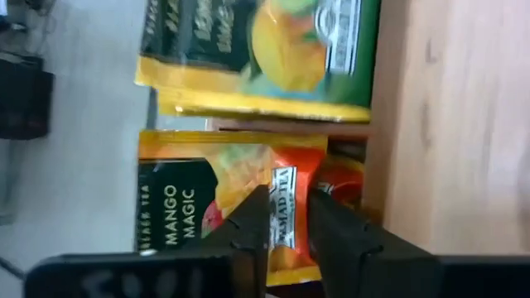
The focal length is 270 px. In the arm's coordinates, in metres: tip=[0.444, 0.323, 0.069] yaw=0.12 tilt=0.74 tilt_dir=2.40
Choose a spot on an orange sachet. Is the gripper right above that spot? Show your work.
Orange sachet: at (285, 210)
Spot straight below the gripper: (292, 198)
Error right in the picture ≈ 0.002 m
Error up in the picture ≈ -0.004 m
Picture right, in the arm's axes = (cos(yaw), sin(yaw)) = (cos(0.12), sin(0.12)) = (0.993, 0.120)
Picture up, in the arm's axes = (-sin(yaw), cos(yaw)) = (-0.120, 0.993)
Move = error right × picture right + error up × picture up = 0.002 × (0.993, 0.120) + (-0.004) × (-0.120, 0.993) = (0.002, -0.004) m
New position = tip + move = (0.444, 0.323) + (0.002, -0.004) = (0.446, 0.319) m
Distance to move = √(0.002² + (-0.004)²) = 0.004 m
Lined up (within 0.02 m)? 0.004 < 0.02, so yes
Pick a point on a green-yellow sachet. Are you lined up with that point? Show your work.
Green-yellow sachet: at (257, 50)
Spot straight below the gripper: (292, 198)
Error right in the picture ≈ -0.008 m
Error up in the picture ≈ 0.062 m
Picture right, in the arm's axes = (cos(yaw), sin(yaw)) = (cos(0.12), sin(0.12)) = (0.993, 0.120)
Picture up, in the arm's axes = (-sin(yaw), cos(yaw)) = (-0.120, 0.993)
Move = error right × picture right + error up × picture up = -0.008 × (0.993, 0.120) + 0.062 × (-0.120, 0.993) = (-0.015, 0.061) m
New position = tip + move = (0.444, 0.323) + (-0.015, 0.061) = (0.429, 0.384) m
Distance to move = √((-0.015)² + 0.061²) = 0.063 m
Lined up (within 0.02 m)? 0.063 ≥ 0.02, so no
